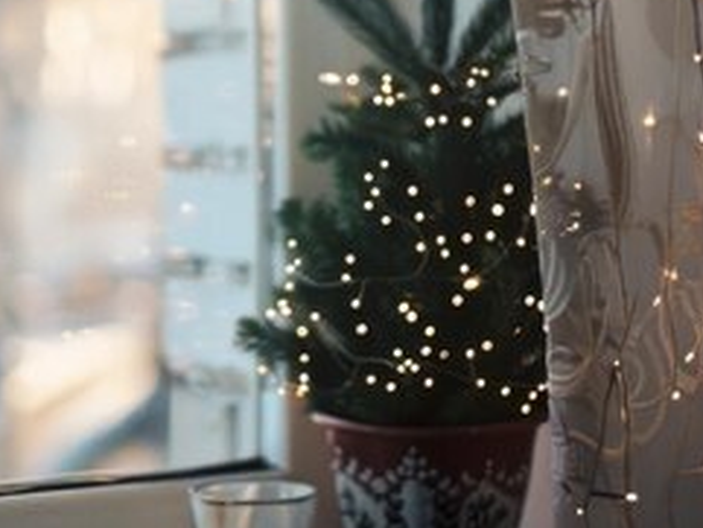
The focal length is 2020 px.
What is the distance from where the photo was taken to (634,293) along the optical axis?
1392 mm

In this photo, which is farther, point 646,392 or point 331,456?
point 331,456

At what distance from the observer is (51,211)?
1.67 meters

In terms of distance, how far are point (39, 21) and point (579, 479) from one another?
607 mm

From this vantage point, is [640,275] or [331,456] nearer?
[640,275]

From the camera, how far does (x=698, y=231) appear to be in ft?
4.60

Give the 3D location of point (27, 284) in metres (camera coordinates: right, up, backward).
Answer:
(-0.27, -0.02, -1.66)

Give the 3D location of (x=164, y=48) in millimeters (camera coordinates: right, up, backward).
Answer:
(-162, 188, -1750)

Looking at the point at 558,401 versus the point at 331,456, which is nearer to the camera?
the point at 558,401

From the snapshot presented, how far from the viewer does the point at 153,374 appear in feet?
5.73

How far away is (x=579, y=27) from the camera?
4.53 ft

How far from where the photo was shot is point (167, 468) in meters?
1.75

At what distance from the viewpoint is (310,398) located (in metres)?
1.62

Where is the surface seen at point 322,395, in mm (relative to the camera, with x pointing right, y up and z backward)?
(-24, -104, -1618)

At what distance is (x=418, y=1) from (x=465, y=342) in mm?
428

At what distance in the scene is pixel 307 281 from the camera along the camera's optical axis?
62.6 inches

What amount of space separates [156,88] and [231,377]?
265 millimetres

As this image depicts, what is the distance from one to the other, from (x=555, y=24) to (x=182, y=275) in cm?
51

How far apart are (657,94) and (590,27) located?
0.22 ft

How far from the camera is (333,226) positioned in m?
1.59

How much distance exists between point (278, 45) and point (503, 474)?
445mm
